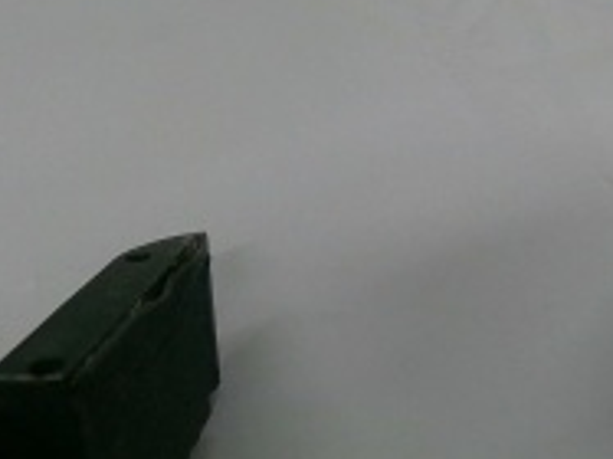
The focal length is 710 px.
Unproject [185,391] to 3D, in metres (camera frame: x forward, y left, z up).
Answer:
(0.085, 0.014, -0.019)

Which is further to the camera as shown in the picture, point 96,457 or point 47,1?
point 47,1

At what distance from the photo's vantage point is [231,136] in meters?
0.133

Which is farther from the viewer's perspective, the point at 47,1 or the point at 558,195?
the point at 47,1

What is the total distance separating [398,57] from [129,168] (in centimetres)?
5.4

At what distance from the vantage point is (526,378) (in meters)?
0.103

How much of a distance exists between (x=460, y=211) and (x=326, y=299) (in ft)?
0.090

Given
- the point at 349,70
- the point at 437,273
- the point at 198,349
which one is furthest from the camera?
the point at 349,70

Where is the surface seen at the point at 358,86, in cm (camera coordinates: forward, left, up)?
(13.5, -1.0, 2.7)

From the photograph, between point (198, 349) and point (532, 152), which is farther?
point (532, 152)

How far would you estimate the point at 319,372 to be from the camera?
4.27 inches

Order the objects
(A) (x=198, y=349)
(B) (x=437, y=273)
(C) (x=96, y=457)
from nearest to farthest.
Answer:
(C) (x=96, y=457) → (A) (x=198, y=349) → (B) (x=437, y=273)

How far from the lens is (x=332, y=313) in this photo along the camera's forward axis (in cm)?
11.3

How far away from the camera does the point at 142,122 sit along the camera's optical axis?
0.137 m

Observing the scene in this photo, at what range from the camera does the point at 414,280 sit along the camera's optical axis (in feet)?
0.373

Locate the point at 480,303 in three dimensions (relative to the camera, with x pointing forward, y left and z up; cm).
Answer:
(11.0, -2.8, -1.2)

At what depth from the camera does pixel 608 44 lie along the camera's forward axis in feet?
0.435

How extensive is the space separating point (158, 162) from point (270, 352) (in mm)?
42

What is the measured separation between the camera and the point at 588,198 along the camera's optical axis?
0.117 meters

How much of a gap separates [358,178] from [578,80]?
46 millimetres

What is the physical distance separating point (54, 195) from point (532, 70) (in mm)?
90

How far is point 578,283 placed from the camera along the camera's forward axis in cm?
10.9
